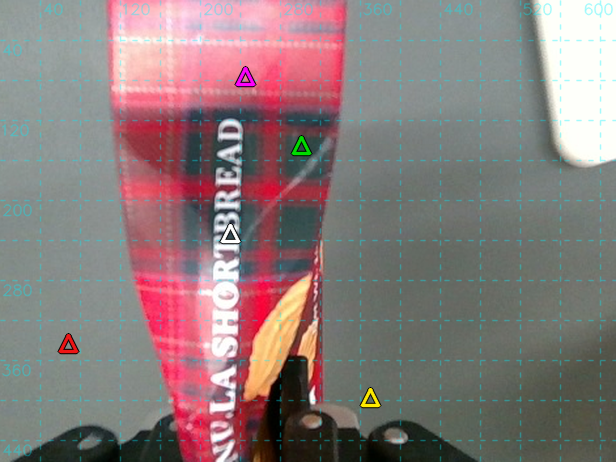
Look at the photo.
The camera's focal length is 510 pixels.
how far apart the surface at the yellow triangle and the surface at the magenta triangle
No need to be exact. 50cm
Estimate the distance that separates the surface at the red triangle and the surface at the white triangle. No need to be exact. 48cm
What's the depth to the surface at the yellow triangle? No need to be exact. 53cm
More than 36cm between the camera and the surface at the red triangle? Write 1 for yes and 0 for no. 1
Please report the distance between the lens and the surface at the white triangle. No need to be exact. 8cm
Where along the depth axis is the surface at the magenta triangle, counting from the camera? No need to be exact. 8cm
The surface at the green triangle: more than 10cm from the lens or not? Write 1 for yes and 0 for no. 0
